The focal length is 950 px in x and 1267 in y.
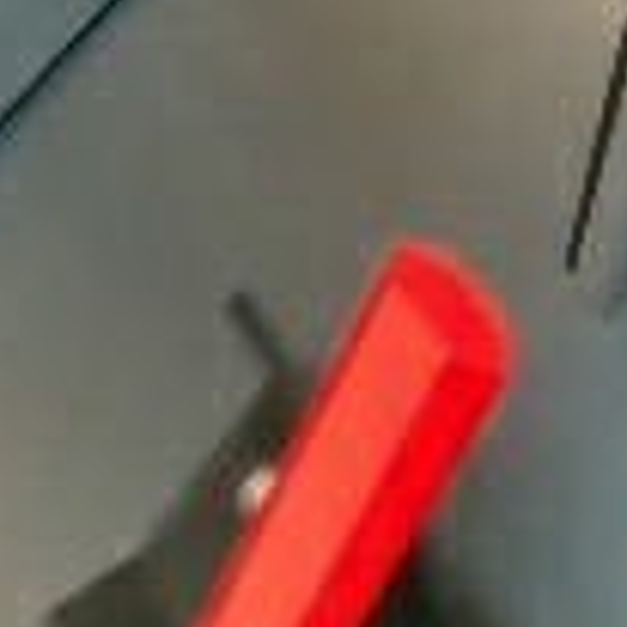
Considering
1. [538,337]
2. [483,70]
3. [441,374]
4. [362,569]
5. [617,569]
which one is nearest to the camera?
[441,374]

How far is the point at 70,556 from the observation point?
0.37 meters

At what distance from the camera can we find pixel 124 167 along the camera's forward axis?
1.330ft

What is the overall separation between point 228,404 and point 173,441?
2.4cm

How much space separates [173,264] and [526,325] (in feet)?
0.47

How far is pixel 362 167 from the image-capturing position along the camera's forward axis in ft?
1.27

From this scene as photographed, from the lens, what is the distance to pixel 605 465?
1.136 feet

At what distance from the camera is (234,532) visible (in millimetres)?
356

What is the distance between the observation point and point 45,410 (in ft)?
1.27

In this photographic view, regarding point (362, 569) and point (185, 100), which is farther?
point (185, 100)

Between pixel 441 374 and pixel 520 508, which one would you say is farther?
pixel 520 508

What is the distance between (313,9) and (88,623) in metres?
0.21

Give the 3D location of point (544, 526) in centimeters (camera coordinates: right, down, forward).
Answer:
(8.3, 5.7, 34.5)

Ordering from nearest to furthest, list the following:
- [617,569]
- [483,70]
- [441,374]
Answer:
1. [441,374]
2. [617,569]
3. [483,70]

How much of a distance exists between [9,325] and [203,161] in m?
0.10

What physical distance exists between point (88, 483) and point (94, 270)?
66 millimetres

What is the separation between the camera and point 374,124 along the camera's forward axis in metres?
0.39

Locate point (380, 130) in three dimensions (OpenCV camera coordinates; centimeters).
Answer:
(2.8, -5.7, 39.0)

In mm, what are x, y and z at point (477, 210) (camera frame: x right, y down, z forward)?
(65, -31, 375)

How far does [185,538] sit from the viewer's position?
1.178 ft

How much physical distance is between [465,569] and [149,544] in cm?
11.6

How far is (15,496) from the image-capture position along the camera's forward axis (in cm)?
38.1

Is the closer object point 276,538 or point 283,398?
point 276,538
